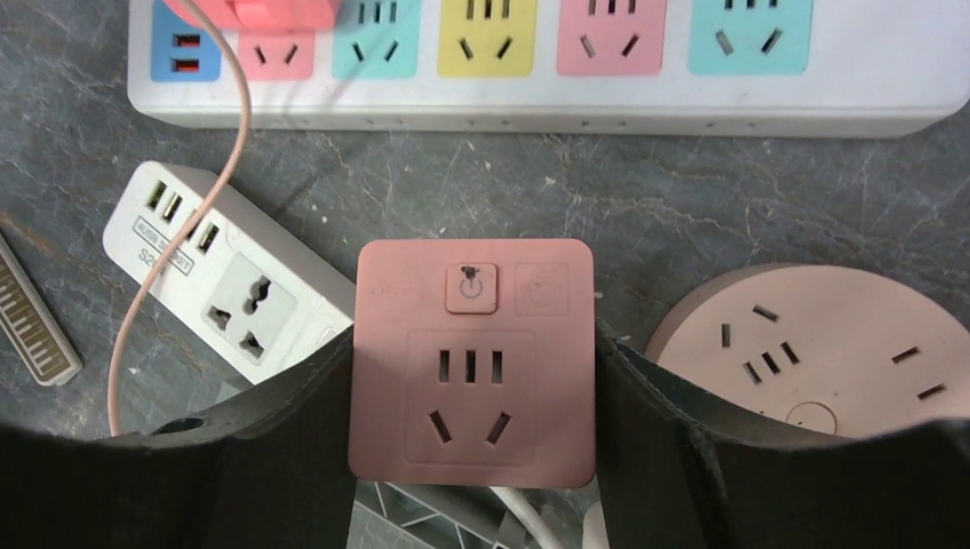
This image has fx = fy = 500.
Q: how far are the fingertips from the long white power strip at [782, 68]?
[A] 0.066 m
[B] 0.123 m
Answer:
B
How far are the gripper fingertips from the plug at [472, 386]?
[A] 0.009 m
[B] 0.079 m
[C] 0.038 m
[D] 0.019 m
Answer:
C
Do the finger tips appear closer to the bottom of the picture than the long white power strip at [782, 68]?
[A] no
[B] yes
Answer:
B
